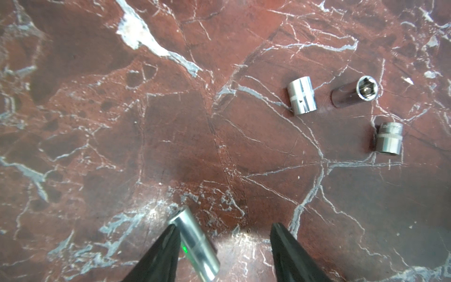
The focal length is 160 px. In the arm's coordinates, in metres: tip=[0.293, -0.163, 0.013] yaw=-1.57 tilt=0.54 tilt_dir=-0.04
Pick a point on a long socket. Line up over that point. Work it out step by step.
Long socket: at (195, 244)
Going straight down, the gripper lands at: (224, 225)
Gap right in the picture ≈ -0.017 m
Gap up in the picture ≈ -0.005 m
Picture right, in the arm's axes = (cos(yaw), sin(yaw)) = (cos(-1.57), sin(-1.57)) = (0.001, -1.000)
Picture up, in the arm's axes = (-sin(yaw), cos(yaw)) = (1.000, 0.001)
Move = gap right · picture right + gap up · picture up = -0.017 · (0.001, -1.000) + (-0.005) · (1.000, 0.001) = (-0.005, 0.017) m
New position = tip + move = (0.293, -0.163) + (-0.005, 0.017) = (0.288, -0.146) m
Distance to move = √((-0.005)² + 0.017²) = 0.018 m
Lined up to begin with (within 0.02 m)? 0.018 < 0.02, so yes
